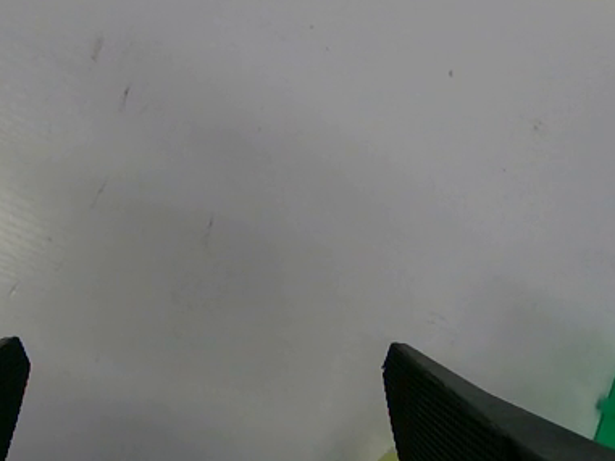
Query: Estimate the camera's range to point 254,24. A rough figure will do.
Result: Maybe 38cm.
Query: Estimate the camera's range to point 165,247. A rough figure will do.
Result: Maybe 34cm.
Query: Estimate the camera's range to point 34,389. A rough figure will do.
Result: Maybe 30cm.
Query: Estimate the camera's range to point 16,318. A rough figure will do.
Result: Maybe 30cm.
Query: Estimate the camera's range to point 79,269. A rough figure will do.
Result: Maybe 32cm.
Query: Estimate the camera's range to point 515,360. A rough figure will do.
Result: Maybe 45cm.
